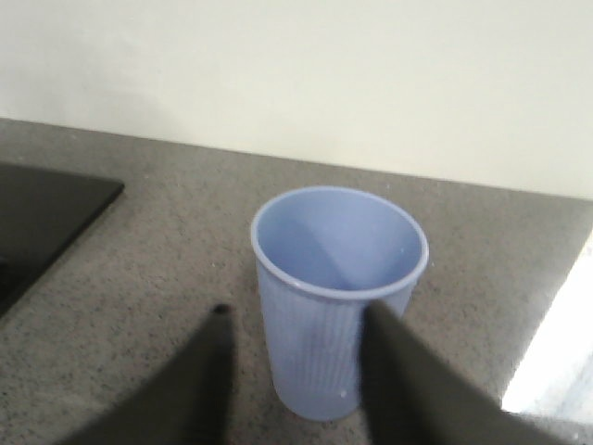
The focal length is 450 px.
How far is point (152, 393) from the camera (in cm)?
7.5
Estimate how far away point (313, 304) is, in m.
0.18
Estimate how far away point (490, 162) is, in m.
0.46
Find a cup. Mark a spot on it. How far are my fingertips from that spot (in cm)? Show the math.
Where the fingertips would meet: pixel (302, 336), depth ≈ 11.7 cm
Cup: pixel (336, 249), depth ≈ 24.8 cm
Forward = object depth - fingertip depth = 24.8 - 11.7 = 13.1 cm
Right of the fingertips ≈ 2.0 cm
Down from the fingertips ≈ -1.2 cm
Total distance = √(forward² + right² + down²) = √(13.1² + 2.0² + (-1.2)²) = 13.3 cm
